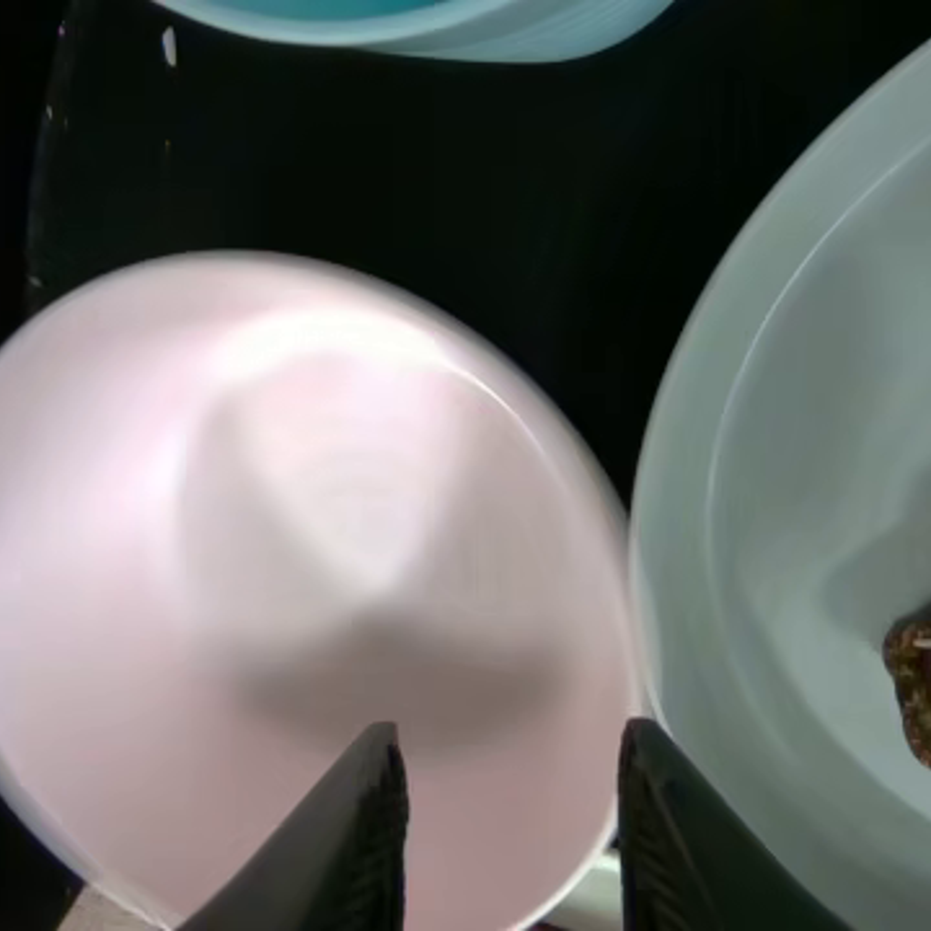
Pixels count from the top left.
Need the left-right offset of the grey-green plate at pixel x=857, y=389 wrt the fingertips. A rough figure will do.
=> right by 58mm
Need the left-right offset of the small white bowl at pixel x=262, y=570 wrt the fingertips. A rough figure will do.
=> left by 51mm
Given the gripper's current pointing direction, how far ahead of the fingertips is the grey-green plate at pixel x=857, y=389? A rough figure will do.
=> 64mm
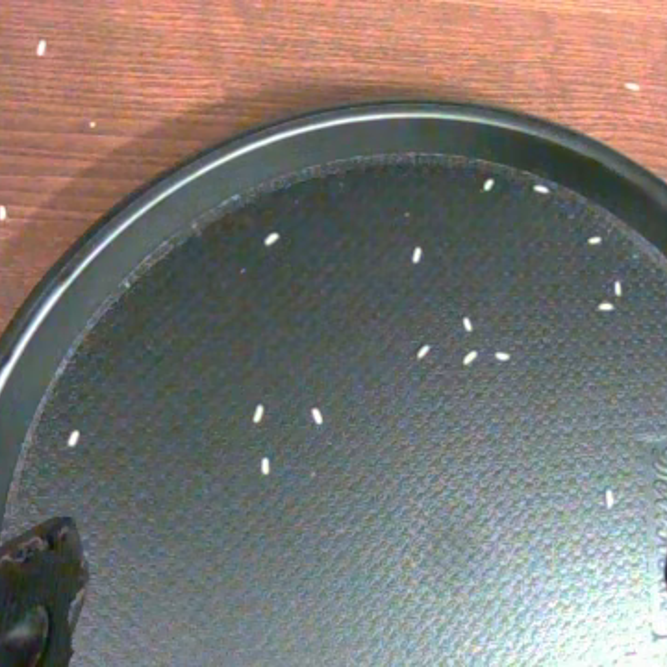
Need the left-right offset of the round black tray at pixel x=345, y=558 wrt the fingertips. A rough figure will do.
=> left by 13mm
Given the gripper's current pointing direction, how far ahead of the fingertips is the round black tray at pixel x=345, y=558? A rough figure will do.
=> 102mm
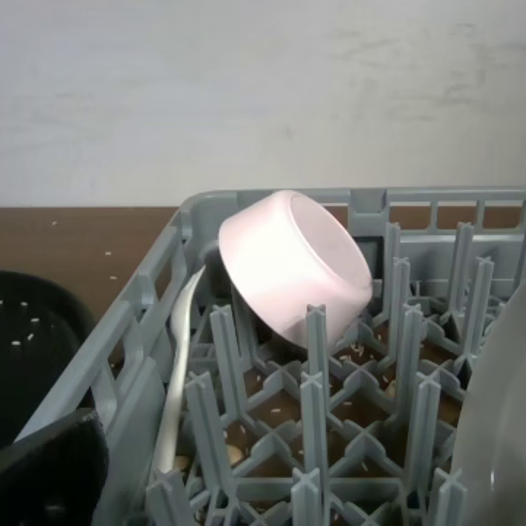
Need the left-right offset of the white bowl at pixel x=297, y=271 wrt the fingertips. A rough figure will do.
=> left by 21mm
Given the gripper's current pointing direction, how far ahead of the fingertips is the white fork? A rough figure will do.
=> 182mm
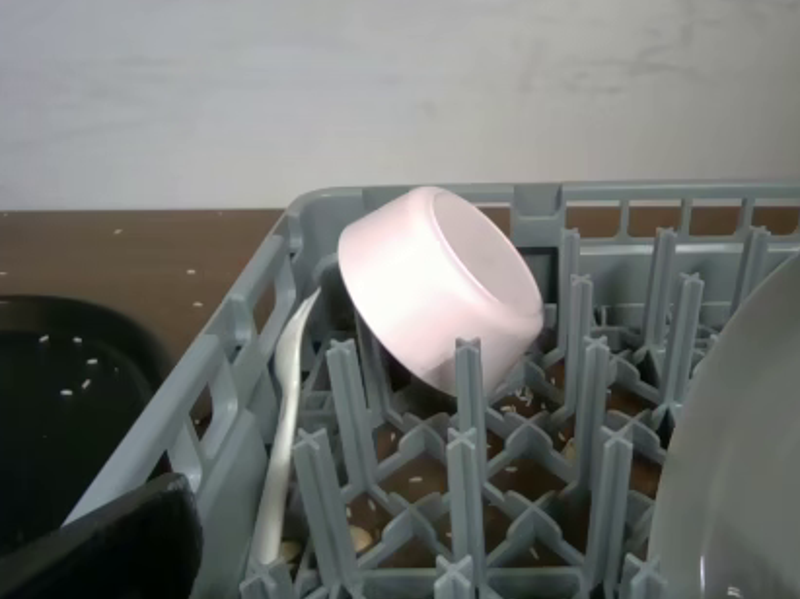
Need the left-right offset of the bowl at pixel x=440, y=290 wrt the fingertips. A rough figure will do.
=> left by 27mm
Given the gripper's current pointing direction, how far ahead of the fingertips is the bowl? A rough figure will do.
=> 192mm
